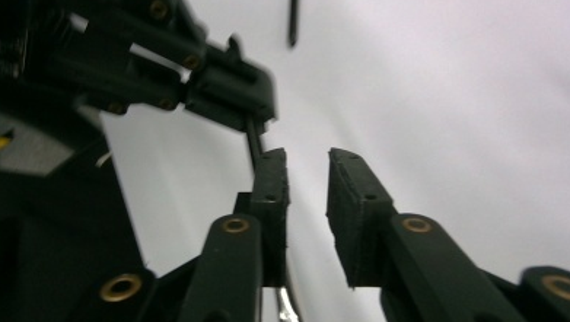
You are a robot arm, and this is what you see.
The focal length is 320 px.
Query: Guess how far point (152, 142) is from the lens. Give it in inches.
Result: 9.4
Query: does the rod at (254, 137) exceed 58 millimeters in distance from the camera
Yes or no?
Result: Yes.
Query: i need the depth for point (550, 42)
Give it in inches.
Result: 7.8
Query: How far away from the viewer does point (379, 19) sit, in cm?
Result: 22.8
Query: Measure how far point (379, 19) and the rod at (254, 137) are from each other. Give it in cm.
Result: 15.2
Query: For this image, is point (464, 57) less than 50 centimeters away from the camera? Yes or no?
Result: Yes.
